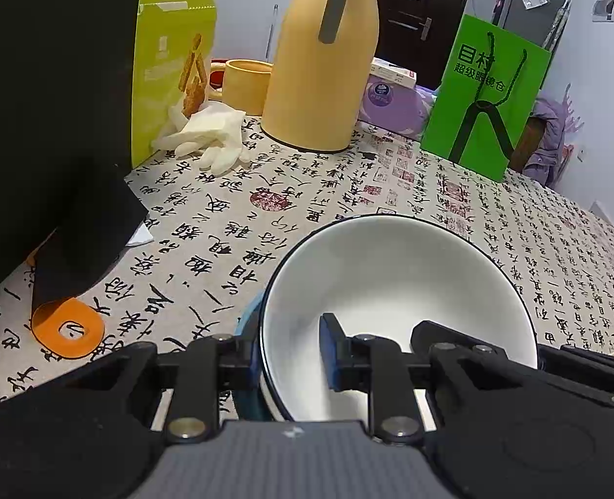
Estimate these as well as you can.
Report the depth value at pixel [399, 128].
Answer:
25.9 in
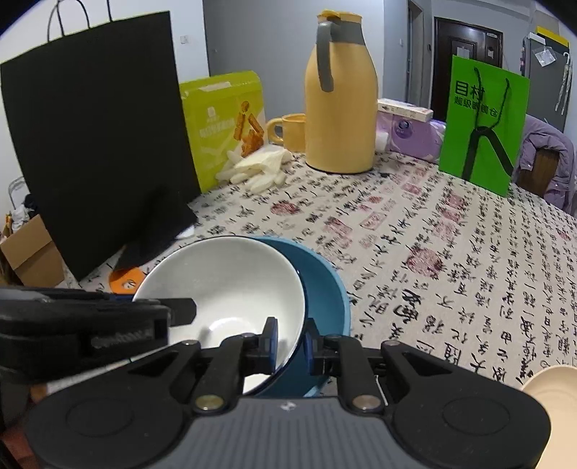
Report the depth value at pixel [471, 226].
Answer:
13.6 in
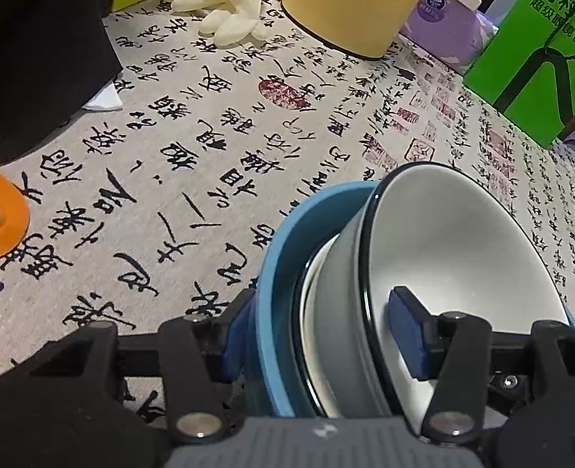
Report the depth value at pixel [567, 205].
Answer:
18.4 in
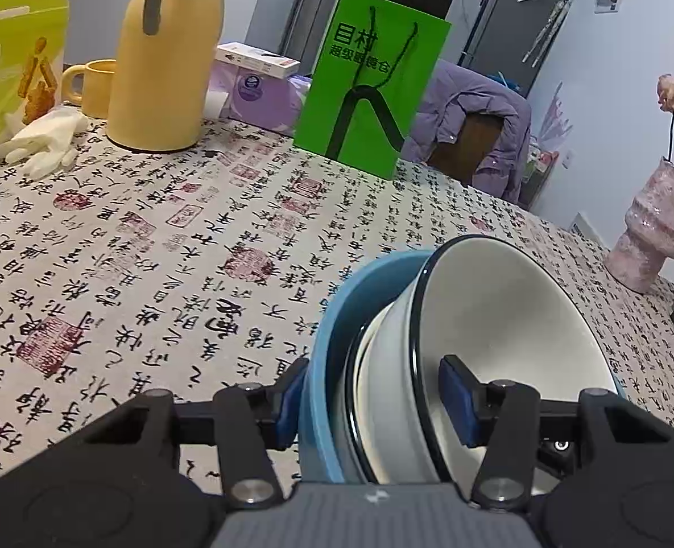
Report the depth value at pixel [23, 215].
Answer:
13.2 in
